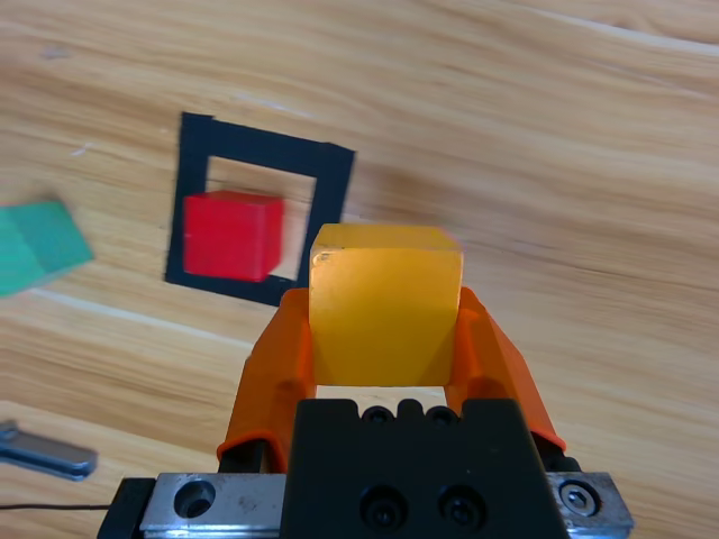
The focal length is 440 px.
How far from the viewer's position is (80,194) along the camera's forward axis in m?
0.267

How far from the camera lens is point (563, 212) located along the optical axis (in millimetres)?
242

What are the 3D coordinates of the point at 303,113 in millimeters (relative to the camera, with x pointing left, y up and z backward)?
(31, 91, -242)

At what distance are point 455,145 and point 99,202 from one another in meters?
0.215

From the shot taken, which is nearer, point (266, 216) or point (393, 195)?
point (266, 216)

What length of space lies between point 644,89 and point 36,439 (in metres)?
0.446

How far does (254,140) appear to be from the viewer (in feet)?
0.816

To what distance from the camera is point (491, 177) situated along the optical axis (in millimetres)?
242

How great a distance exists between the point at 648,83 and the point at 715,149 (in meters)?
0.050

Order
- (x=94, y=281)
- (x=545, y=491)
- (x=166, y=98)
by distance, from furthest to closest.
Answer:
1. (x=94, y=281)
2. (x=166, y=98)
3. (x=545, y=491)

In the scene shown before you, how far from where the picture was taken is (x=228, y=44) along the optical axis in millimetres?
237

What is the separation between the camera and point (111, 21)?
0.239 m

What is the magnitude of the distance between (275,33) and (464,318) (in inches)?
7.66

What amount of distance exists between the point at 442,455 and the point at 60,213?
0.281 m

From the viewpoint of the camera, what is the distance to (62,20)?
0.242m

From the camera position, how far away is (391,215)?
0.827 ft

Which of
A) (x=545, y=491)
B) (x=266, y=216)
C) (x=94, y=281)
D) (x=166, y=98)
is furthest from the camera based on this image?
(x=94, y=281)

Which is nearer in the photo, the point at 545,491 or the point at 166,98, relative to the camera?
the point at 545,491

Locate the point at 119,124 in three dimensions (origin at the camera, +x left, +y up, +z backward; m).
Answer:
(0.139, 0.090, -0.254)

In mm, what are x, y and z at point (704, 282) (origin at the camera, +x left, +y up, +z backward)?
(-195, -2, -245)

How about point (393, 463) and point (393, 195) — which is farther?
point (393, 195)

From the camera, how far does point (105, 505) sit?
0.329m

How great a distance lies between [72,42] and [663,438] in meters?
0.422
